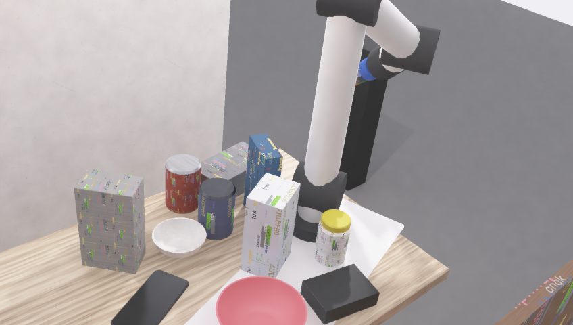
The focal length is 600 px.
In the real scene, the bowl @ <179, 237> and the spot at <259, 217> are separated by 222 millimeters, point to point.
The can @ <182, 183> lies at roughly 1228 millimeters from the camera.
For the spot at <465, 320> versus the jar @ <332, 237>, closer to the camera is the jar @ <332, 237>.
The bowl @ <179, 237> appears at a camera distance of 1206 millimeters.
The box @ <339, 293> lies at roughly 1084 millimeters from the camera.
